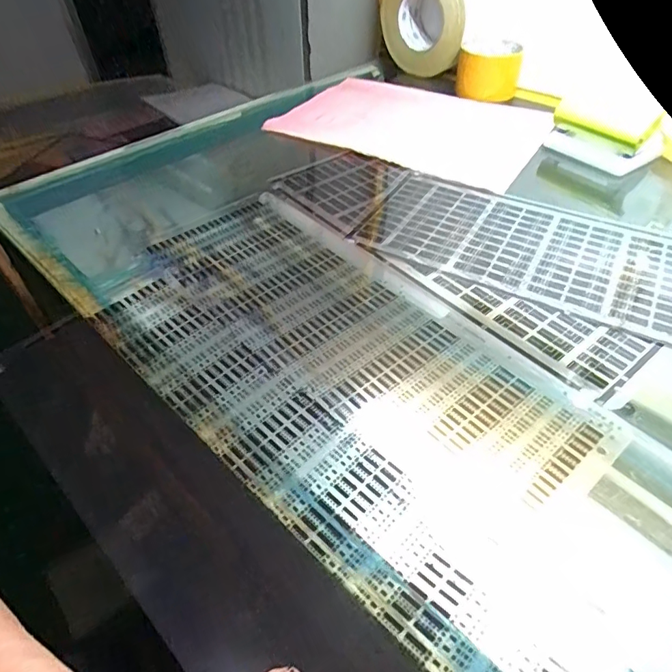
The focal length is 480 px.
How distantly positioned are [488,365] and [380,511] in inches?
4.90

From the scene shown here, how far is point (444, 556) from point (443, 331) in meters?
0.155

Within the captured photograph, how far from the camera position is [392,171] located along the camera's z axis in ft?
1.621

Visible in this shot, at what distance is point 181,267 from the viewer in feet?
1.268

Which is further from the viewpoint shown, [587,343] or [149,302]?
[149,302]

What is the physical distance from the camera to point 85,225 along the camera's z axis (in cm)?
55.2

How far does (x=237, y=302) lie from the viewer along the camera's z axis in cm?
35.7

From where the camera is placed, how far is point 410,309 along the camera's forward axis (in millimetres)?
350

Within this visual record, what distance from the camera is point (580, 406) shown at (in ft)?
0.939

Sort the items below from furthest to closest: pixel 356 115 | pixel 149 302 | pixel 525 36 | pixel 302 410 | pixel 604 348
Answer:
pixel 525 36
pixel 356 115
pixel 149 302
pixel 604 348
pixel 302 410

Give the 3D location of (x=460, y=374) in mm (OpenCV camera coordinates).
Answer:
(80, 25, 306)

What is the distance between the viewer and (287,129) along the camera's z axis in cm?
56.6

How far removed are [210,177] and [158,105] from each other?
1.720 feet

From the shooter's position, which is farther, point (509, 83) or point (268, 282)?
point (509, 83)

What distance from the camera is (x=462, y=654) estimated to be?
0.192m

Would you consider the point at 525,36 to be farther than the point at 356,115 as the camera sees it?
Yes

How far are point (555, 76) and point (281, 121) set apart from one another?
2.184 feet

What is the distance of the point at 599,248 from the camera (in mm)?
401

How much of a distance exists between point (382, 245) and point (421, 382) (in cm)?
14.9

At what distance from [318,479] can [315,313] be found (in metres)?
0.131

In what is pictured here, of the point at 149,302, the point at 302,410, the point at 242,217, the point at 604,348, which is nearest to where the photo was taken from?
the point at 302,410

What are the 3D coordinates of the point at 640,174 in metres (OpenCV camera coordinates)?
(0.329, -0.175, 0.514)

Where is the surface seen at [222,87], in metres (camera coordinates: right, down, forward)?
(-0.277, -0.609, 1.167)
